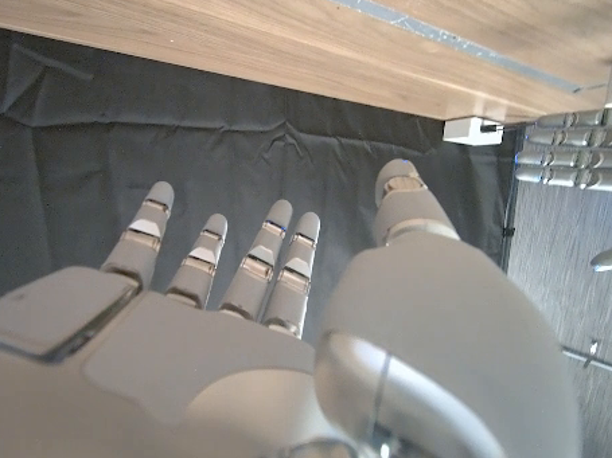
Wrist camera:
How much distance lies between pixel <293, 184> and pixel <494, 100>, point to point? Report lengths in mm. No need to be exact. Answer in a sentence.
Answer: My estimate is 420 millimeters.
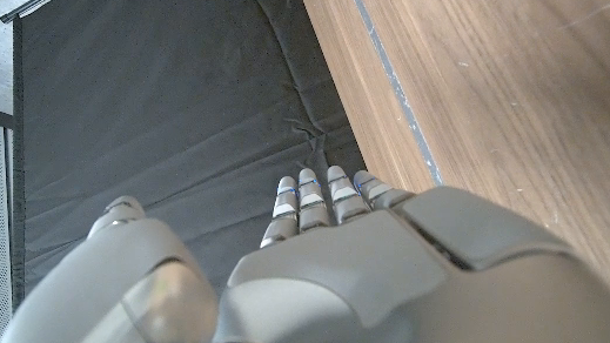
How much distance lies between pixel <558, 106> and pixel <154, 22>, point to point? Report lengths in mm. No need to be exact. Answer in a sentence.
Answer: My estimate is 835 millimeters.
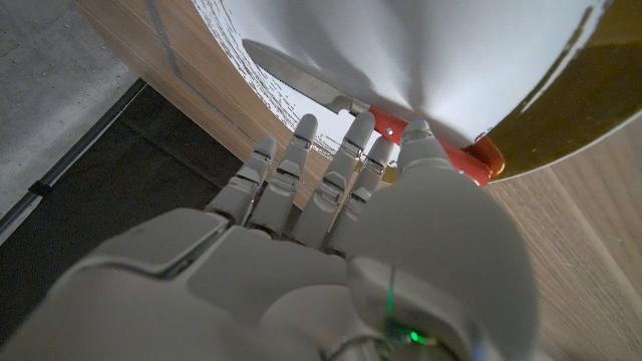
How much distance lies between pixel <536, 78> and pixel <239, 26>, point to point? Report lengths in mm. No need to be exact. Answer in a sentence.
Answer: My estimate is 199 millimeters.
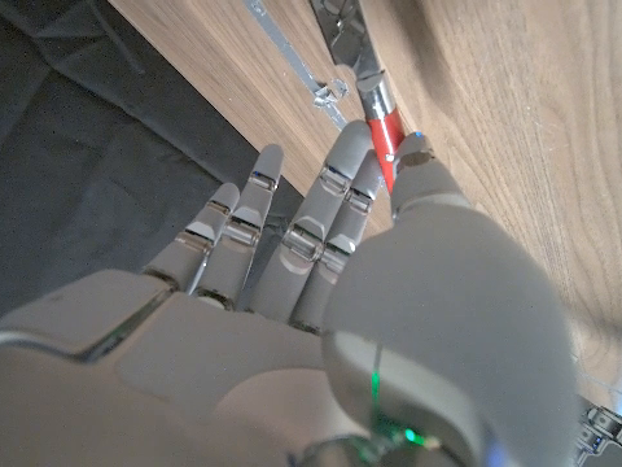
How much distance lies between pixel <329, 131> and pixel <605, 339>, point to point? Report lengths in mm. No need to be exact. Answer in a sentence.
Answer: My estimate is 393 millimeters.
